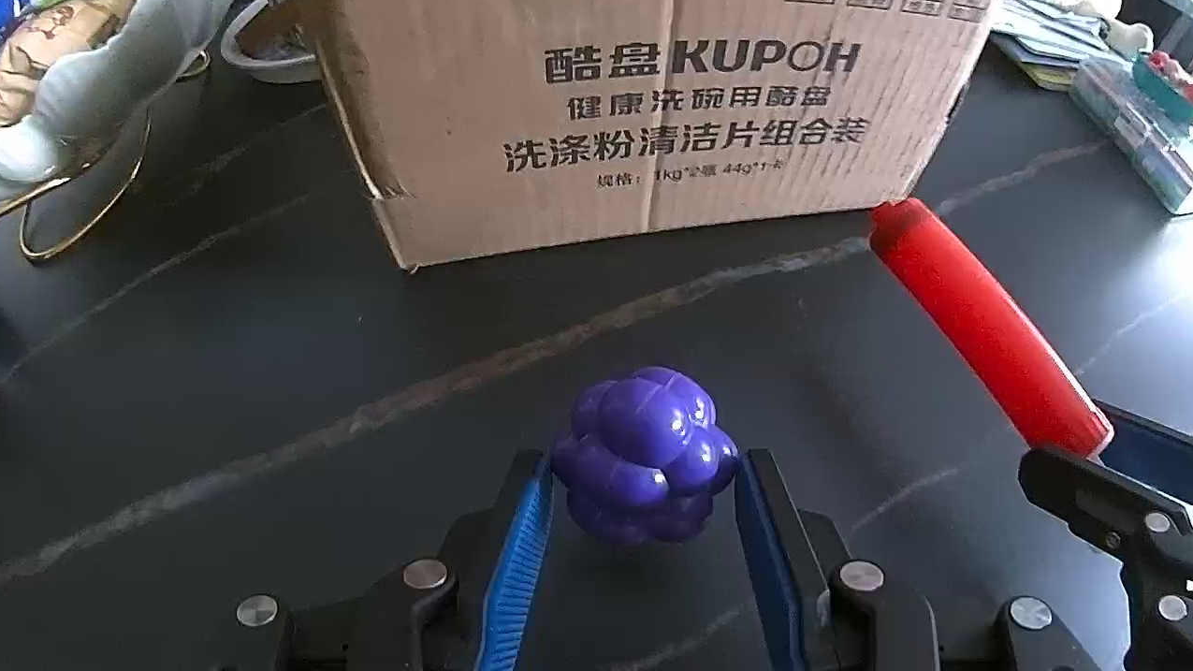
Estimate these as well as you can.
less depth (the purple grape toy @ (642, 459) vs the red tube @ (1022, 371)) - The purple grape toy
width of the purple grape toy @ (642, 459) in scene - 1.3 in
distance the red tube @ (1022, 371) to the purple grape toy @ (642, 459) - 4.4 in
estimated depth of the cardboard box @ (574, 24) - 5.8 in
